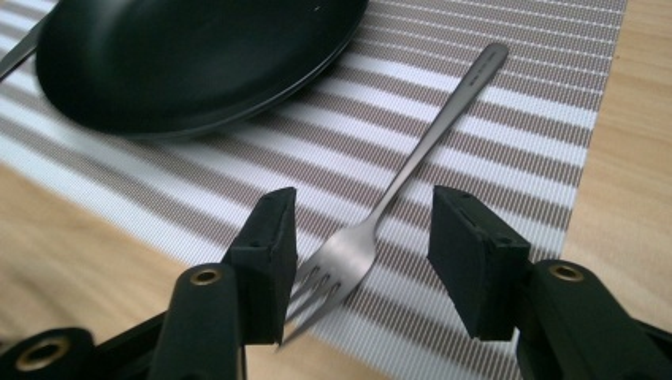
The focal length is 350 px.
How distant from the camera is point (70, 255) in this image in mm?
173

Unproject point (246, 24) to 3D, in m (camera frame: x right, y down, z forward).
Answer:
(-0.058, -0.108, 0.223)

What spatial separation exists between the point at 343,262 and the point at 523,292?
90mm

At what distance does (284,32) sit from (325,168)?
10.0cm

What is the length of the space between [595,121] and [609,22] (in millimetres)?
70

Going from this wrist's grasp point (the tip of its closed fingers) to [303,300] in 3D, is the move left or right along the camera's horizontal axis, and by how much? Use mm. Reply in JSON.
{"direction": "left", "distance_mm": 22}

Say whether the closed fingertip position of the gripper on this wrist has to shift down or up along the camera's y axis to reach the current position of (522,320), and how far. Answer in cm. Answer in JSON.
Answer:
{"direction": "down", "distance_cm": 2.0}

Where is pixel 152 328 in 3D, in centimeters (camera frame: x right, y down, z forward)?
(-3.4, 2.6, 6.4)

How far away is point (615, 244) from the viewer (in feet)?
0.455

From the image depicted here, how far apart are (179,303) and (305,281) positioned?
9.3 cm

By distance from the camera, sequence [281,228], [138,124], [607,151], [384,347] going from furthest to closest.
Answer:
[138,124]
[607,151]
[384,347]
[281,228]

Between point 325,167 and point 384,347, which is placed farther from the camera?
point 325,167

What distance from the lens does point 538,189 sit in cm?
15.4

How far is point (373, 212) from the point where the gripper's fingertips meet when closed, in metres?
0.048

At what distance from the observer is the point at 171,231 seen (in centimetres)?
17.1

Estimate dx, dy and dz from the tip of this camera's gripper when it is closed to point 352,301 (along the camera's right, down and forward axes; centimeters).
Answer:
(-0.2, 4.0, 3.1)

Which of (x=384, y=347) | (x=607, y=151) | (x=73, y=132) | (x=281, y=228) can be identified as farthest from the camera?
(x=73, y=132)

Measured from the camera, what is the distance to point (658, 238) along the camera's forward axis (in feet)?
0.452

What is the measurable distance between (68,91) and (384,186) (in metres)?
0.188

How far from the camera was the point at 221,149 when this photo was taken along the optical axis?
18.9cm

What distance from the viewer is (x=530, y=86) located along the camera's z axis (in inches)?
7.03

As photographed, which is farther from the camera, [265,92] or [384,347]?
[265,92]

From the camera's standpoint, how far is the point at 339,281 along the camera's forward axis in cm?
14.8

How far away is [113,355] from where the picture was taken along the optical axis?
6.0 cm

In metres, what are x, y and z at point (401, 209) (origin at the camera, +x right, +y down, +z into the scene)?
(0.030, 0.009, 0.159)

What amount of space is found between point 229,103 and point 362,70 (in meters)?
0.078

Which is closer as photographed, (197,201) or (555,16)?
(197,201)
